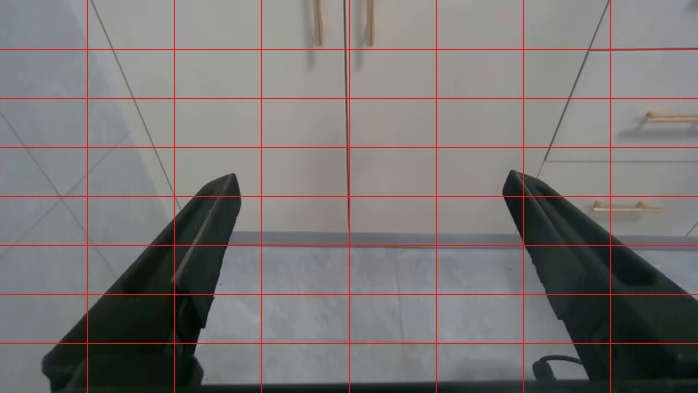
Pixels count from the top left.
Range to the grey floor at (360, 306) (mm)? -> 882 millimetres
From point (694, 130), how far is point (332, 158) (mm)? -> 755 millimetres
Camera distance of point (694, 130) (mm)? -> 727 millimetres
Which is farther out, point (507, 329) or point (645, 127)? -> Point (507, 329)
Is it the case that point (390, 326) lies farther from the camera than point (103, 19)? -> Yes
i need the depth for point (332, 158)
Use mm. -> 769 millimetres
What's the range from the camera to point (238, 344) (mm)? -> 811 millimetres
